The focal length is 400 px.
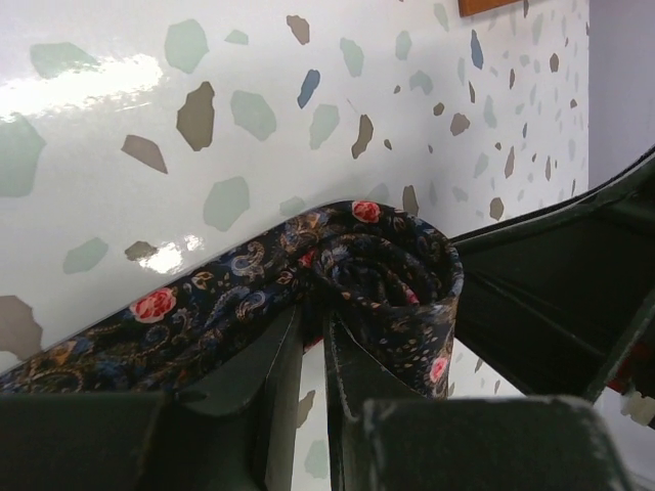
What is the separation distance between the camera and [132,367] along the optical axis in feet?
0.37

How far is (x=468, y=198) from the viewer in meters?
0.24

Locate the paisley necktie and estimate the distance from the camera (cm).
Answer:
(389, 277), 15.7 cm

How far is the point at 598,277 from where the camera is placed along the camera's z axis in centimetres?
11.7

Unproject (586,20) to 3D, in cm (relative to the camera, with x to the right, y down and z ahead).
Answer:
(22.0, -19.8, 34.3)

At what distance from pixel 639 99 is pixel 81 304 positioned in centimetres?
47.4

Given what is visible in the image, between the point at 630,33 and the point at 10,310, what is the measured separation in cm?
48.6

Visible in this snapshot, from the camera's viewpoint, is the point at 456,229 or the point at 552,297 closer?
the point at 552,297

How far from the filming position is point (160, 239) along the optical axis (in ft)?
0.39

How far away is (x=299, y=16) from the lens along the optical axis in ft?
0.46

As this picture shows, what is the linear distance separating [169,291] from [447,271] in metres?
0.09

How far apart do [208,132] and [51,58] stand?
4.2cm

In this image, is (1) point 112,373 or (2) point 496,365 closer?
(1) point 112,373

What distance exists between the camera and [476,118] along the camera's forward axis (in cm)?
23.4

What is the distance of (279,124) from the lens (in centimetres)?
14.1

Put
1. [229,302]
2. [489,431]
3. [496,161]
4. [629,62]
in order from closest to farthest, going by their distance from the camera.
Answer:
[489,431] < [229,302] < [496,161] < [629,62]

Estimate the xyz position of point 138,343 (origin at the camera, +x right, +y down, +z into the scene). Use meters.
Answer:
(-0.055, 0.027, 0.112)

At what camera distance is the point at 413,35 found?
0.18 metres
